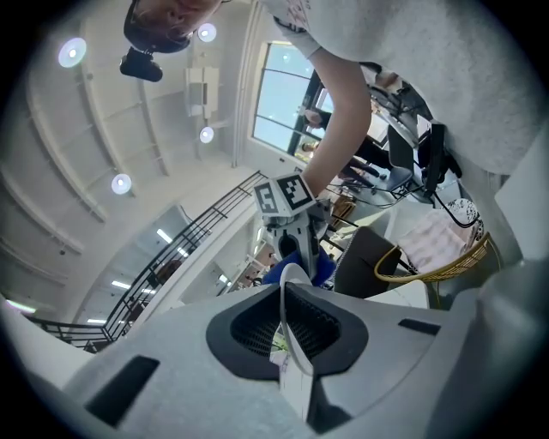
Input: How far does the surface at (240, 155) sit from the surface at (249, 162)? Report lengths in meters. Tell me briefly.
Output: Somewhere around 0.49 m.
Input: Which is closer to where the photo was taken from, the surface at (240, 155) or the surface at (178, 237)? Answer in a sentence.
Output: The surface at (178, 237) is closer.
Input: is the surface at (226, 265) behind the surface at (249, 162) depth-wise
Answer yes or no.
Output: no
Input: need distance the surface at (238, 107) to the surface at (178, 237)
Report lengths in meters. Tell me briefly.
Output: Looks like 4.56 m.
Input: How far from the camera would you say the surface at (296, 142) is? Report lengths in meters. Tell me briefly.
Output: About 4.22 m from the camera.
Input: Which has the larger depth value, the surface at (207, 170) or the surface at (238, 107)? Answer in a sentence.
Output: The surface at (207, 170) is further away.
